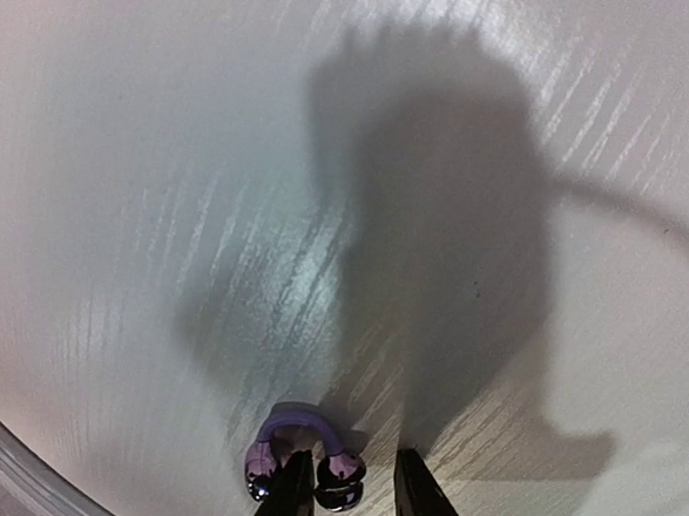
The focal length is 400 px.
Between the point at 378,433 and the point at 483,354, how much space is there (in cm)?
3.4

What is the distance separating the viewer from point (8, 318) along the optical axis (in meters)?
0.116

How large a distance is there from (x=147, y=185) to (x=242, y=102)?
30mm

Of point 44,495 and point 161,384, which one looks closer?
point 161,384

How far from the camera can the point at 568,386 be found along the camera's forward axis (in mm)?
77

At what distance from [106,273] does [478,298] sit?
91mm

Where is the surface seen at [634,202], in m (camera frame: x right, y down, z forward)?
(0.054, -0.010, 0.060)

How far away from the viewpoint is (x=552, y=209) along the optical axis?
2.55 inches

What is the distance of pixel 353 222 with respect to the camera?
2.90 inches

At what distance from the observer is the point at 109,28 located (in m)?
0.068

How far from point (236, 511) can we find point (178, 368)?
0.071m

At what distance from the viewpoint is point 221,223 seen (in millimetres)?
80

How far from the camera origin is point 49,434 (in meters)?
0.146

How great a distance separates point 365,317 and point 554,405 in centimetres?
5.0

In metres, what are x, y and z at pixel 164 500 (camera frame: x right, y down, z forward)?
(-0.077, 0.103, 0.138)

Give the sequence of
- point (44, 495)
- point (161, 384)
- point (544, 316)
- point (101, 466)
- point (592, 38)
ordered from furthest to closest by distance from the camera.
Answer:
1. point (44, 495)
2. point (101, 466)
3. point (161, 384)
4. point (544, 316)
5. point (592, 38)

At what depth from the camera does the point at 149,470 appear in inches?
5.08

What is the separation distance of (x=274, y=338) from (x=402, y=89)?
58 millimetres

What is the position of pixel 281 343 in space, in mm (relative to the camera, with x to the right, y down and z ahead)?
(-14, 19, 88)

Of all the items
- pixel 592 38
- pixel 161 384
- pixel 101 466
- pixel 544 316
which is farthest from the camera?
pixel 101 466

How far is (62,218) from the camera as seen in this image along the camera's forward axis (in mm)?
90

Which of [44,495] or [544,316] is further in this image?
[44,495]

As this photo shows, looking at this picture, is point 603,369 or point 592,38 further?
point 603,369
